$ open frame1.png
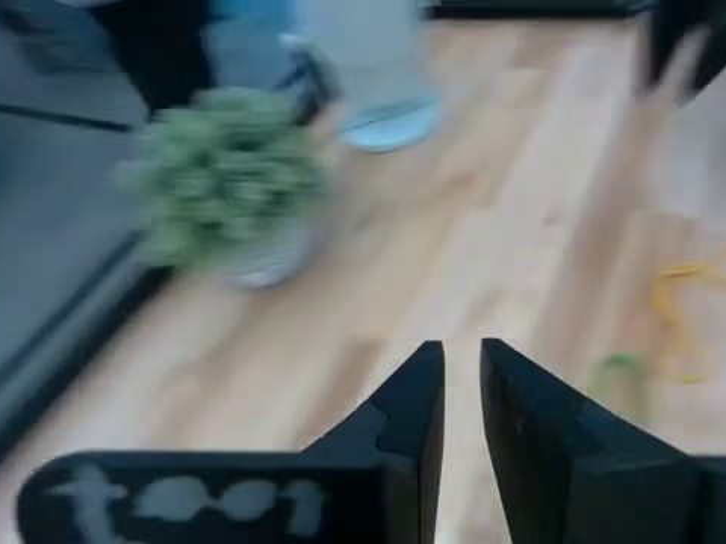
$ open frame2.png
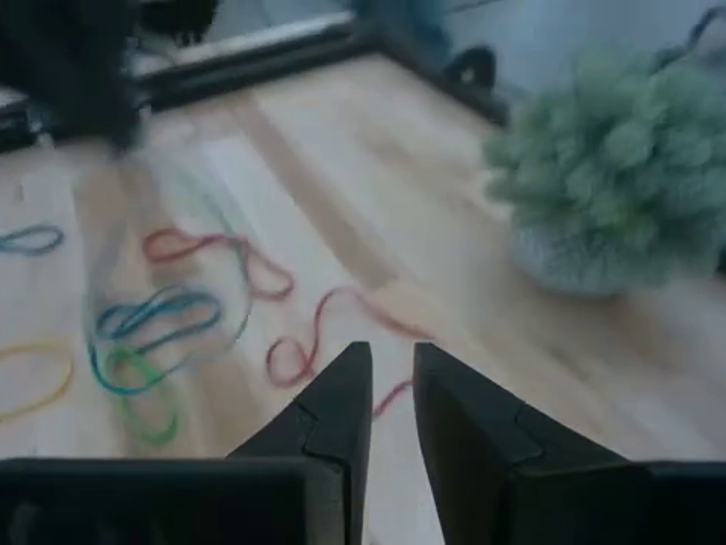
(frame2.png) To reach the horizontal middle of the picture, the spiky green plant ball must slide left.
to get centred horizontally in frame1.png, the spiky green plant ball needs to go right.
